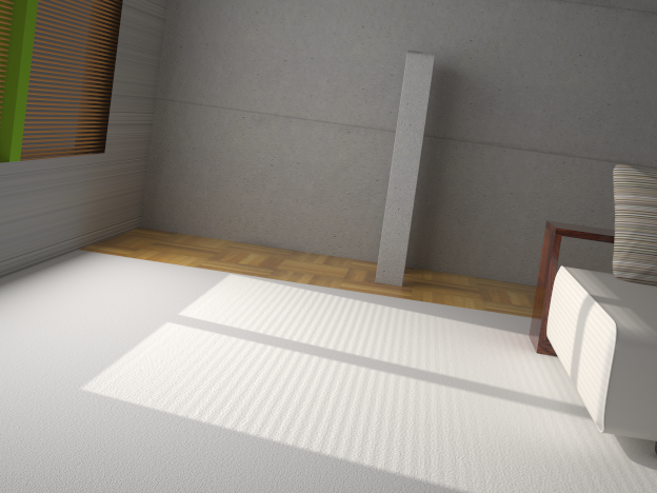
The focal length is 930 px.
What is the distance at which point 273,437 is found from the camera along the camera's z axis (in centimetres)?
343

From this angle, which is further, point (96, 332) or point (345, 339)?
point (345, 339)

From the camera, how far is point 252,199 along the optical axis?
7753 mm

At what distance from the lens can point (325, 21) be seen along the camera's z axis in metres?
7.49

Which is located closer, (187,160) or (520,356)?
(520,356)

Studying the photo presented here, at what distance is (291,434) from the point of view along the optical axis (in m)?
3.48

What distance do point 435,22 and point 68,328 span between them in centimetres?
419

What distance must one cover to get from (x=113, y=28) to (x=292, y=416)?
401 centimetres

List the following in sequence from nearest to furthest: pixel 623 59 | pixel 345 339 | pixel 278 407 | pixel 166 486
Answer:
pixel 166 486 → pixel 278 407 → pixel 345 339 → pixel 623 59

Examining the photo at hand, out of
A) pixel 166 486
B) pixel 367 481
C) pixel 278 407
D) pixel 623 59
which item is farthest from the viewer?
pixel 623 59

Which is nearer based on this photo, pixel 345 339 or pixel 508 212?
pixel 345 339

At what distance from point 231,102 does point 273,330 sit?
3171mm

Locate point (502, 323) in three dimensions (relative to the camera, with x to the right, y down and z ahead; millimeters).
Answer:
(1108, 490, 5933)

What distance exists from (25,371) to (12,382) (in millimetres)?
158

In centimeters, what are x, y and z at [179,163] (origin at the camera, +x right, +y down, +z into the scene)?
(-124, -69, 778)

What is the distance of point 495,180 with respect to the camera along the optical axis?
7519 mm

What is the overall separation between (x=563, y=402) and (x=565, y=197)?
342cm

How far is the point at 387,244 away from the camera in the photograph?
672cm

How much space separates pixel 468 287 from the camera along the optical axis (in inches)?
280

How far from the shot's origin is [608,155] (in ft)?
24.3

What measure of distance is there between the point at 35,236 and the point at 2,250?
0.43 m

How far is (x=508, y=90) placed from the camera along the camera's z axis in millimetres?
7410

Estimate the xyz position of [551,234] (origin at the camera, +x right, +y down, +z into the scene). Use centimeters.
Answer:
(127, -7, 529)
